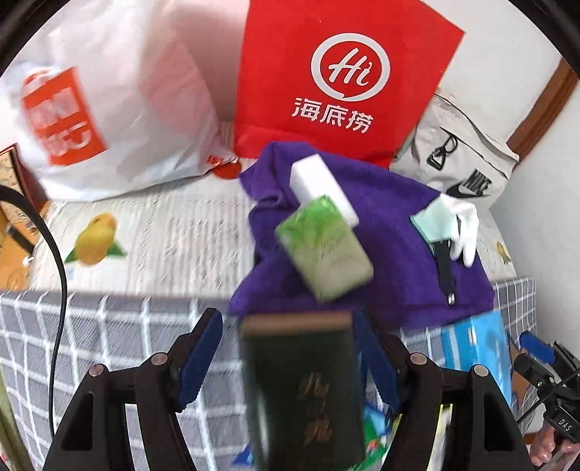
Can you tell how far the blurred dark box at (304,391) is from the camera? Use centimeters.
Around 12.2 cm.
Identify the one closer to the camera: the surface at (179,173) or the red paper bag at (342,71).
The red paper bag at (342,71).
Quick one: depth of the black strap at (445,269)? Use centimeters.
Around 26.9 cm.
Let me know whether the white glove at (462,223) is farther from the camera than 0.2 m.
Yes.
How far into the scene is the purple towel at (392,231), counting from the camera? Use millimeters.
Around 292 mm.
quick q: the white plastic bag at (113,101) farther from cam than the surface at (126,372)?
Yes.
